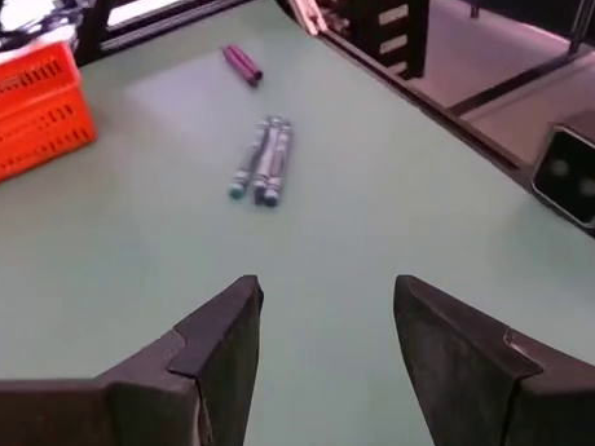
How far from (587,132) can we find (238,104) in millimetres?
273

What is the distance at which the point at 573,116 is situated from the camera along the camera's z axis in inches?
8.39

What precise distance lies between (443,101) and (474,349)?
179.5cm

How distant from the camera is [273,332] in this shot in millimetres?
215

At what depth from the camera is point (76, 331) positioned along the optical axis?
23.3cm

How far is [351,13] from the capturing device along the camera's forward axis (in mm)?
569

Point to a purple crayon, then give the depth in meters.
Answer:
[243,65], 0.414 meters

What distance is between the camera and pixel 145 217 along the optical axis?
11.62 inches

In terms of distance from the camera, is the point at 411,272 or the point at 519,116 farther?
the point at 519,116

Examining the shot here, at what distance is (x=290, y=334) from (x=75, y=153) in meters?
0.280

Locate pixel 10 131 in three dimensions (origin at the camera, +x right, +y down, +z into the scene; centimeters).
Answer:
(-23.0, -7.4, 32.8)

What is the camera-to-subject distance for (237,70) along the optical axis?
1.379ft

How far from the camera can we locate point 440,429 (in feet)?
0.269

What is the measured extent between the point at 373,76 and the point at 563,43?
1.995m

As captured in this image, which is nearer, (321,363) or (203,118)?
(321,363)

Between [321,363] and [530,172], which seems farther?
[530,172]

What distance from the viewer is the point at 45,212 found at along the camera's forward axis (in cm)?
31.8

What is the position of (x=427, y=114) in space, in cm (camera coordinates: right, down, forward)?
(10.2, -8.5, 33.2)
